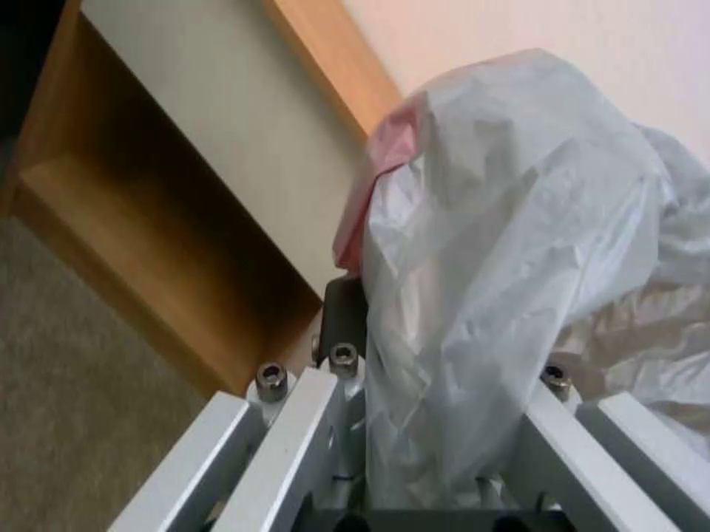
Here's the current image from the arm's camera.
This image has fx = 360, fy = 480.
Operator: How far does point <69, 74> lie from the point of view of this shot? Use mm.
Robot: 415 mm
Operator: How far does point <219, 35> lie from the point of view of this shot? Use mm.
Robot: 355 mm
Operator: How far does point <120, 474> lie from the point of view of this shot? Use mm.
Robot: 461 mm
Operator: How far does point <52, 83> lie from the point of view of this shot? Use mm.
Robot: 406 mm
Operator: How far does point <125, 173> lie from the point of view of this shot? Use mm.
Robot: 588 mm
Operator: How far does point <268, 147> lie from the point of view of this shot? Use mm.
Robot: 395 mm
